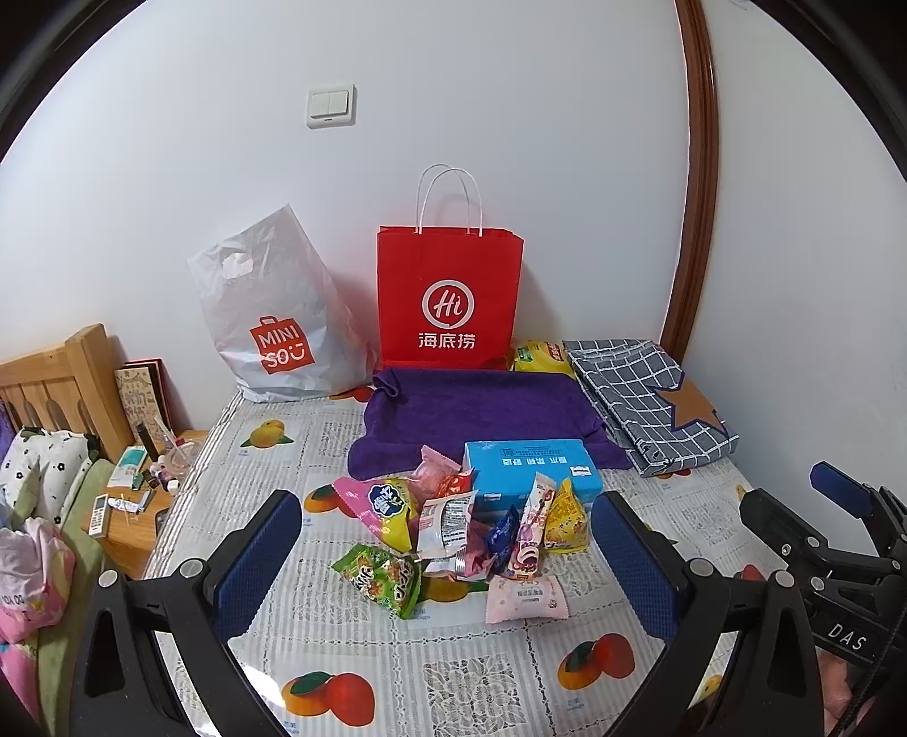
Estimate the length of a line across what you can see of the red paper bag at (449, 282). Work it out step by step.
Physical size ≈ 22.6 cm
Opposite edges: (377, 282), (518, 282)
Size in the image = 518 - 377 = 141 px
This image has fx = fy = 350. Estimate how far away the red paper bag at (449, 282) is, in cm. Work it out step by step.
Distance = focal length · physical size / size in the image = 350 · 22.6 / 141 = 56.1 cm
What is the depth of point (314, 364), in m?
0.530
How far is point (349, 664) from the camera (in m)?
0.229
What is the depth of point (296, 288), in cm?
44.7
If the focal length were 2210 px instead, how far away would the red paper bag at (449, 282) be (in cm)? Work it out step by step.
Distance = focal length · physical size / size in the image = 2210 · 22.6 / 141 = 354.2 cm
